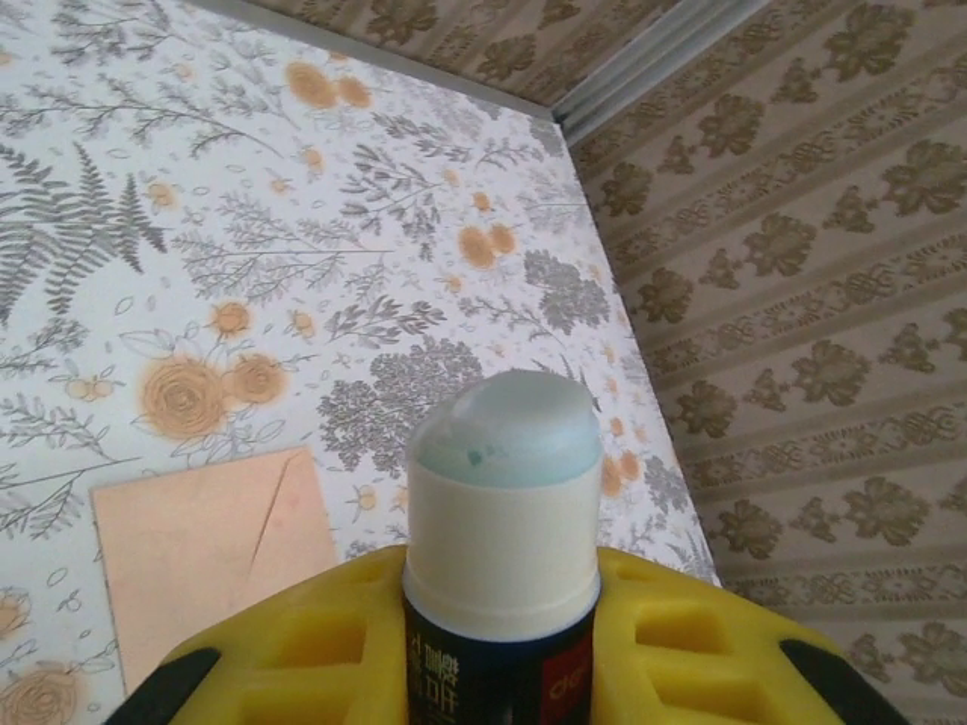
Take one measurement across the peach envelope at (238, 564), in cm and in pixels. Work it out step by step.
Real size ≈ 11.2 cm
Endpoints: (109, 590), (334, 545)
Size in pixels = √((334 − 109)² + (590 − 545)²) = 229 px
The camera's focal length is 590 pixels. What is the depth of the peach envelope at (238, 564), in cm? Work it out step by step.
Depth = focal length × real size / size in pixels = 590 × 11.2 / 229 = 28.9 cm
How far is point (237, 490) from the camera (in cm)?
31.3
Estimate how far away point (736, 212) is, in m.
0.633
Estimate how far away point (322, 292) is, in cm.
39.3
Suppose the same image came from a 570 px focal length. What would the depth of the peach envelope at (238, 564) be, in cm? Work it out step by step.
Depth = focal length × real size / size in pixels = 570 × 11.2 / 229 = 27.9 cm
